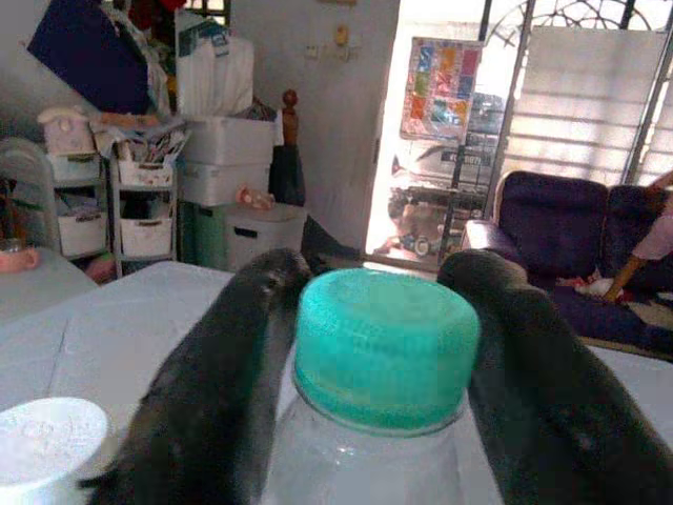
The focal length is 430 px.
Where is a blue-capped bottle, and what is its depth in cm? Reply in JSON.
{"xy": [386, 341], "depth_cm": 6.3}
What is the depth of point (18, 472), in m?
0.116
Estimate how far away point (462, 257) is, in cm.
9.1
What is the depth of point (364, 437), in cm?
6.7
